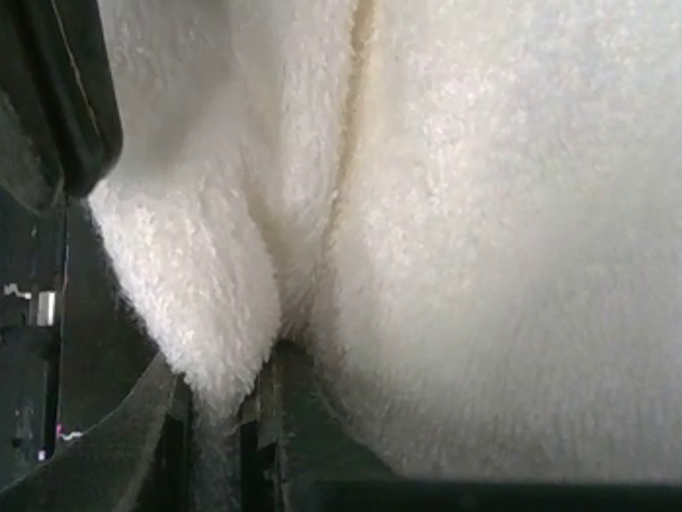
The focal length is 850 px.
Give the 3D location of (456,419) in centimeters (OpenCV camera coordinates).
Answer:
(1.5, 2.2, 11.3)

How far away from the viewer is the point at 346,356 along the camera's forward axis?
0.418ft

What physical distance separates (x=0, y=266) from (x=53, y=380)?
0.201 ft

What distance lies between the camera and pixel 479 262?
0.11m

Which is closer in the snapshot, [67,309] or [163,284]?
[163,284]

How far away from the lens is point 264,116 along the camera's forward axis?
0.428 ft

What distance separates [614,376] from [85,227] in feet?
0.55

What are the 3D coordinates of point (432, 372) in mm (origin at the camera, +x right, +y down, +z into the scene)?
(12, 16, 116)

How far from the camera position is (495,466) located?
10.9 centimetres

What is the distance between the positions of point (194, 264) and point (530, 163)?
4.9cm

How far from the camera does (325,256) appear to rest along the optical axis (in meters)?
0.13

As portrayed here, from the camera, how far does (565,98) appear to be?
10.5 cm

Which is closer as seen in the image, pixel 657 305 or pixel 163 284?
pixel 657 305

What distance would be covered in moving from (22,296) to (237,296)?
0.557 feet

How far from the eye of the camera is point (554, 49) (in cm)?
10.7

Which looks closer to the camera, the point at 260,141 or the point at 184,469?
the point at 184,469

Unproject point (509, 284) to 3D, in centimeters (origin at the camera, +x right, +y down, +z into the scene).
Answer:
(2.1, 0.4, 10.9)

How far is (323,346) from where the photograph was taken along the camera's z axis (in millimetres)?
131

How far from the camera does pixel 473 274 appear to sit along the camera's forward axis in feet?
0.37

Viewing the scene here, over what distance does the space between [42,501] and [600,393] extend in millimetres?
62

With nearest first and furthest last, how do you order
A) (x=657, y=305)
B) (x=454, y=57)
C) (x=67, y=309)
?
(x=657, y=305), (x=454, y=57), (x=67, y=309)

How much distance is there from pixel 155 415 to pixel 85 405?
13.1cm

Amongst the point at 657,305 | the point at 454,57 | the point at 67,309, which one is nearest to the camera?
the point at 657,305
